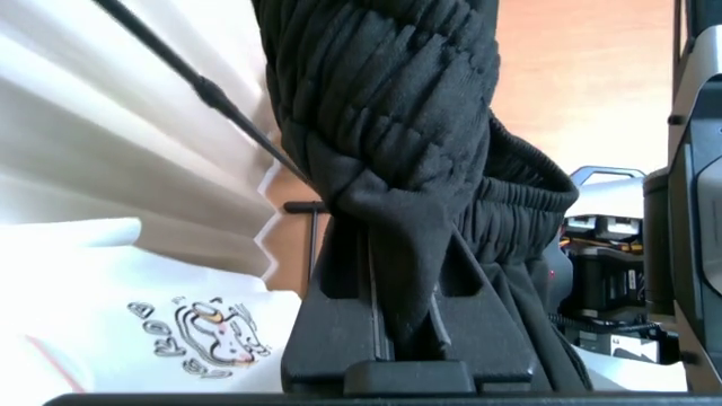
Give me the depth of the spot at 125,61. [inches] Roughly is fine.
Somewhere near 29 in.
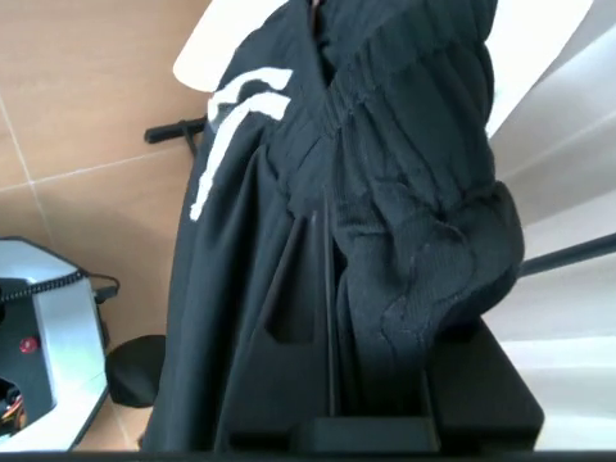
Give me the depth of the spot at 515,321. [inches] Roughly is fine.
Somewhere near 35 in.
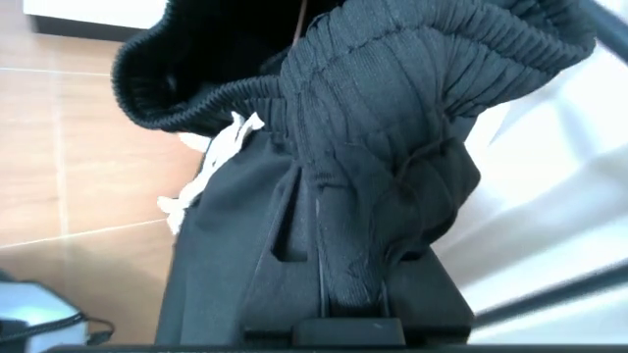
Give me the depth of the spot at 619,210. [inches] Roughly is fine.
Somewhere near 18 in.
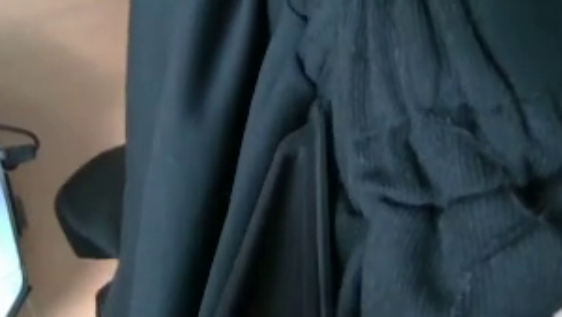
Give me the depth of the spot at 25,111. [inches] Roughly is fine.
Somewhere near 45 in.
